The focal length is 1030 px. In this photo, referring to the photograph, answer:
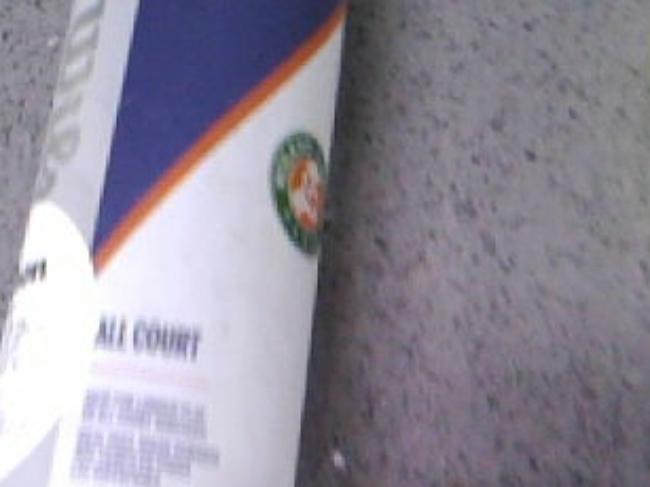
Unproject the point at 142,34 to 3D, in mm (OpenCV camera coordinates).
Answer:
(-41, -47, 236)

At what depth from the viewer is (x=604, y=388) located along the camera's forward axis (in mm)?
258

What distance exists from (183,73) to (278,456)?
0.088m

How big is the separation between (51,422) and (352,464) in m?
0.083

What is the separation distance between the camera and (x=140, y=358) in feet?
0.695

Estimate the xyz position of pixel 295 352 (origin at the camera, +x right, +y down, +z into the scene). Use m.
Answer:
(-0.007, 0.025, 0.234)

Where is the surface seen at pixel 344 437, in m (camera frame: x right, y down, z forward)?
(0.005, 0.050, 0.262)

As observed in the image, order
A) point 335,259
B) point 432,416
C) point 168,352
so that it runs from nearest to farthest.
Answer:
1. point 168,352
2. point 432,416
3. point 335,259

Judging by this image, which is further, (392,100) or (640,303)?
(392,100)

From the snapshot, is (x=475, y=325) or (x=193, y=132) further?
(x=475, y=325)

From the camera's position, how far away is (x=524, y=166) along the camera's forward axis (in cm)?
28.6

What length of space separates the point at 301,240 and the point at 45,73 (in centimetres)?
12.6

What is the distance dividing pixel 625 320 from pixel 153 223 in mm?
123

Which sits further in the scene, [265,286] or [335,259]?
[335,259]

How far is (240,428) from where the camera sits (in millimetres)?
216

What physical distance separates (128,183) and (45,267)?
0.084 ft

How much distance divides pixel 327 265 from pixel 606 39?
0.101m

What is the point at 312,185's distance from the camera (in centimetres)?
24.9

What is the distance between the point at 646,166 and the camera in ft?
0.922

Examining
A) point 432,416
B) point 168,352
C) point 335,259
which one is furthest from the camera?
point 335,259

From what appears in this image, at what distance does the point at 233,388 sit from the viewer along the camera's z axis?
217mm

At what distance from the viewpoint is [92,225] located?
221 mm

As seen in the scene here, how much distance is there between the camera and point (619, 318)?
26.5 cm
